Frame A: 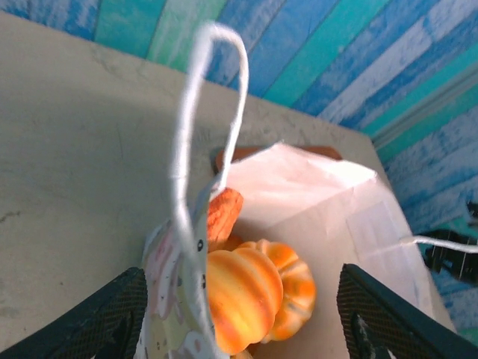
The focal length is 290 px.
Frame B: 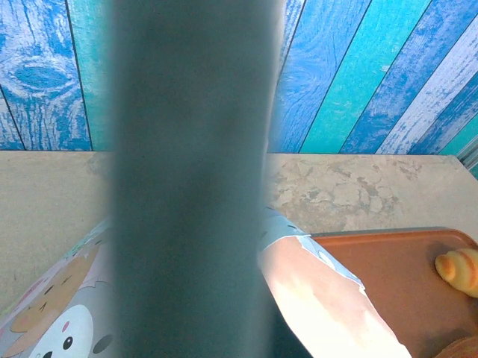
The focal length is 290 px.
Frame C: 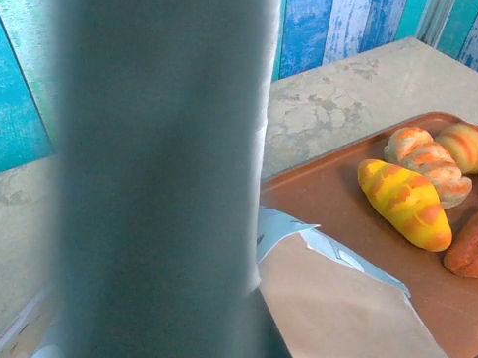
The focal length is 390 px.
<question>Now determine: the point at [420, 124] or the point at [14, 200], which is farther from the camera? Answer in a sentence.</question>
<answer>Seen from the camera, of the point at [420, 124] and the point at [14, 200] the further one is the point at [420, 124].</answer>
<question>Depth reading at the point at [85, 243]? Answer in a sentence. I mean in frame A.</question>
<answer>Along the camera's viewing axis, the point at [85, 243] is 13.7 inches out.</answer>
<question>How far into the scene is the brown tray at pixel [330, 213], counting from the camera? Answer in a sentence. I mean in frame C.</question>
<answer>From where the picture was taken, the brown tray at pixel [330, 213] is about 17.6 inches away.</answer>
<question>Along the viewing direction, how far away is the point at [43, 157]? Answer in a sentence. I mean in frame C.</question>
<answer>Looking through the camera, the point at [43, 157] is about 20.3 inches away.</answer>
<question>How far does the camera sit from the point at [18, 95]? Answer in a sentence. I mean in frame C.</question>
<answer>From the lens, the point at [18, 95] is about 17.7 inches away.</answer>
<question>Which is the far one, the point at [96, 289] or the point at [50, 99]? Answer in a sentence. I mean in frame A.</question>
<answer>Between the point at [96, 289] and the point at [50, 99], the one lying at greater depth is the point at [50, 99].</answer>
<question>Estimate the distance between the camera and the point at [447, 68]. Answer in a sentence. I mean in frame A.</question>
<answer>Relative to the camera, the point at [447, 68] sits at a depth of 29.0 inches.</answer>
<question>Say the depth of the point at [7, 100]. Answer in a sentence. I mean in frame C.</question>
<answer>The camera is separated from the point at [7, 100] by 17.5 inches.</answer>
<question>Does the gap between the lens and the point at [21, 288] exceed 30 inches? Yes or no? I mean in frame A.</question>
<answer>no</answer>
